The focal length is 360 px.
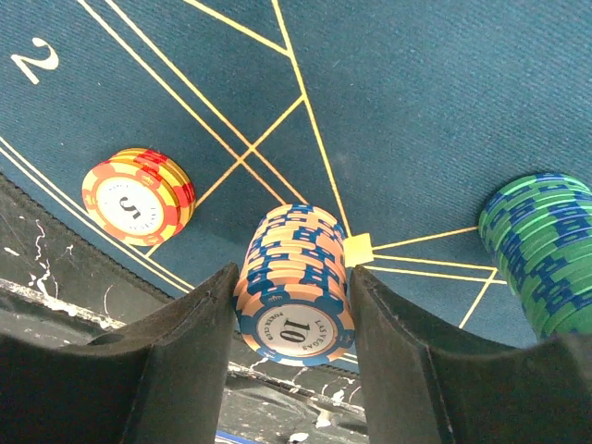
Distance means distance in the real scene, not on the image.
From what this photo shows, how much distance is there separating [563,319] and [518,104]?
0.228ft

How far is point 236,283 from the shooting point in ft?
0.456

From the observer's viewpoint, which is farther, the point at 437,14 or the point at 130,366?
the point at 437,14

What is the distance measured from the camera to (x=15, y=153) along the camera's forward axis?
0.150 metres

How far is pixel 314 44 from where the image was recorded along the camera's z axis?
0.115 m

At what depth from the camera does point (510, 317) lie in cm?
17.6

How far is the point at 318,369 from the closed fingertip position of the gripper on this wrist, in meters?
0.101

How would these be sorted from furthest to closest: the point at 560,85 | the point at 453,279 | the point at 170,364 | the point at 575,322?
the point at 453,279, the point at 560,85, the point at 575,322, the point at 170,364

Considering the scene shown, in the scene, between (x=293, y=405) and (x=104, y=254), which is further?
(x=293, y=405)

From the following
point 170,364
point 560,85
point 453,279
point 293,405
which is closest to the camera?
point 170,364

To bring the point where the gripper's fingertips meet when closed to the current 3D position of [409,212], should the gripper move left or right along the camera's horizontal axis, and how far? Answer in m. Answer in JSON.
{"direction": "right", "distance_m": 0.047}

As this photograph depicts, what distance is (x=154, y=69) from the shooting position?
124mm

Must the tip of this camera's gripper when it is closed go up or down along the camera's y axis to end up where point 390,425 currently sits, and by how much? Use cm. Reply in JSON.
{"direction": "down", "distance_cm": 2.7}

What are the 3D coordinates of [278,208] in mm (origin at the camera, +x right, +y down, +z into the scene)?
(-7, -7, 151)

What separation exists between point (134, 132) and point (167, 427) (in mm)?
109

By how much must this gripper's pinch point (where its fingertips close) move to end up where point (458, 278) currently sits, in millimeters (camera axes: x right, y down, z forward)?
(75, 5, 16)

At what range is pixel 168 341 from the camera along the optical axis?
2.87 inches

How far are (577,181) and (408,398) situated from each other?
0.355 ft

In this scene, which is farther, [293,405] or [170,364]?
[293,405]

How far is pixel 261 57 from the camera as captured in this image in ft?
0.390

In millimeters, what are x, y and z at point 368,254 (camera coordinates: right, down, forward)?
(32, 13, 162)

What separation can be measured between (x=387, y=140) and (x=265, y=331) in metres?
0.080

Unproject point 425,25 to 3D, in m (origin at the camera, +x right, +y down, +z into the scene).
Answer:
(0.039, -0.061, 0.109)

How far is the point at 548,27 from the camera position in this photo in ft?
0.348

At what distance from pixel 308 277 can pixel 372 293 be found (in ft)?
0.067

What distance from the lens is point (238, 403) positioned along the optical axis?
267 millimetres

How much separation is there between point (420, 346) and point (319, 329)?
0.057 meters
